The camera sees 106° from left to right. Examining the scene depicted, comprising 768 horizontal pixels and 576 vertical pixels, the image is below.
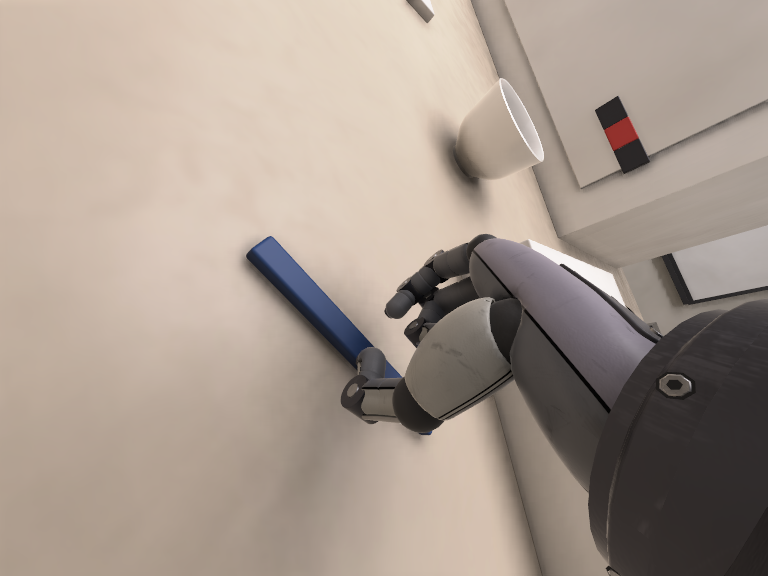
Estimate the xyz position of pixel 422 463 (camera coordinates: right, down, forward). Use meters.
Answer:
(0.024, 0.109, 0.180)

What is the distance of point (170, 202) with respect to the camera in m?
0.128

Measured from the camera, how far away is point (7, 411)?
8.3 centimetres

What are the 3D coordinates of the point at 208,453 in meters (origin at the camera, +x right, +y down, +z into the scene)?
(-0.067, 0.063, 0.110)

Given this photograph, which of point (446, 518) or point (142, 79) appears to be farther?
point (446, 518)

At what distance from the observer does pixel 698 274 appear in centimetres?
251.7

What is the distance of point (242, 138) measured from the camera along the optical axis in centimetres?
16.4

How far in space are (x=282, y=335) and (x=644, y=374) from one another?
5.32 inches

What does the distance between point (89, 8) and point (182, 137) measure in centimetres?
6.4

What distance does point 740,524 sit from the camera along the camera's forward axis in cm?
2.9

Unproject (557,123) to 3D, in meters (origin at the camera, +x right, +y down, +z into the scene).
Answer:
(0.381, -0.361, 0.638)

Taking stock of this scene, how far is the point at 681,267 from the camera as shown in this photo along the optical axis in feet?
8.504

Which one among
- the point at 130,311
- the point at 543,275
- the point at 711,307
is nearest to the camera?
the point at 543,275

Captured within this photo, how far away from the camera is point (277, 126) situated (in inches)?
7.27

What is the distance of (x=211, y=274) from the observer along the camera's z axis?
0.131 metres

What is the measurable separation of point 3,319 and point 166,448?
0.062 metres

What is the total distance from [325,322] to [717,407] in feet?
0.451

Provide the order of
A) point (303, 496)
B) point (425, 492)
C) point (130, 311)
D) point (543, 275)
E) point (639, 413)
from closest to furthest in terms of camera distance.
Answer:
1. point (639, 413)
2. point (543, 275)
3. point (130, 311)
4. point (303, 496)
5. point (425, 492)

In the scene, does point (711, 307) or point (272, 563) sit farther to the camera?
point (711, 307)

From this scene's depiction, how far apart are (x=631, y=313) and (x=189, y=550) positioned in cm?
15.2

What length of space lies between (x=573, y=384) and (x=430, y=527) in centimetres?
16.6

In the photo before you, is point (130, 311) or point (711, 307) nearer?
point (130, 311)

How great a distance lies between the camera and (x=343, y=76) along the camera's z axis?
0.835ft
